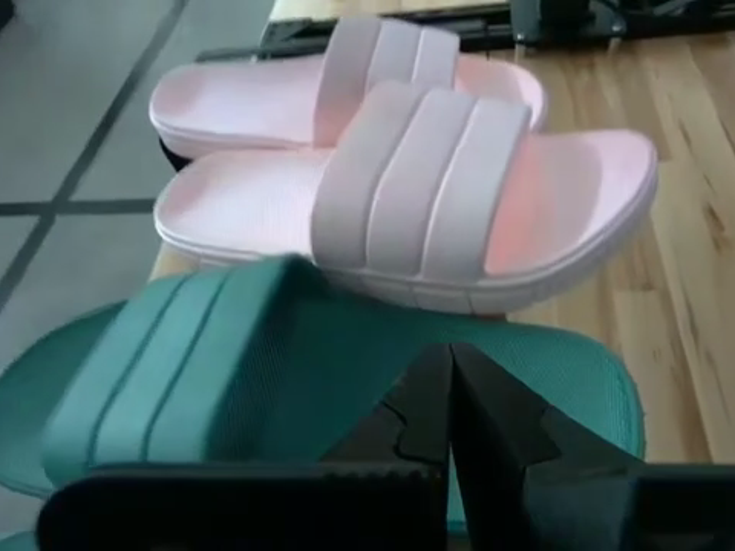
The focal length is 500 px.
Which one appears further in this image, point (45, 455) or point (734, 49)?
point (734, 49)

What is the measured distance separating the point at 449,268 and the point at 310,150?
14.7cm

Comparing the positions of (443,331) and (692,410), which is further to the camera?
(692,410)

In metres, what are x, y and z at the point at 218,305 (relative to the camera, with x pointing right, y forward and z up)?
(-0.054, 0.186, -0.011)

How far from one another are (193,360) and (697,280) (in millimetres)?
376

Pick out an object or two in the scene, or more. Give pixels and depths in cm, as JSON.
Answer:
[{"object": "green slide", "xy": [224, 352], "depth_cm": 17.1}]

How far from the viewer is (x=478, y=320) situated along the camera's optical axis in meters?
0.198

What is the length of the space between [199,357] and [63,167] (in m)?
2.329

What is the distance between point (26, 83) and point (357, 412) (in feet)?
10.168

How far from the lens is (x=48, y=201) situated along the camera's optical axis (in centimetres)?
201.3

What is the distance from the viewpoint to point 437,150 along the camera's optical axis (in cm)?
21.6

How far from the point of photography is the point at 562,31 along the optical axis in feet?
1.837

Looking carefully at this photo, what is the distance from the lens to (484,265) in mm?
193

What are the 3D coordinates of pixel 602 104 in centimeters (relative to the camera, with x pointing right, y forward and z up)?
(24.9, 50.5, 18.1)

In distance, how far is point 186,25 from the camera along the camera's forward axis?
2.656 m

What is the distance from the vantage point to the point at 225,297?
7.40 inches

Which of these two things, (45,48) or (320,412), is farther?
(45,48)

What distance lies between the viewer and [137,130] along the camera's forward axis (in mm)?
2181
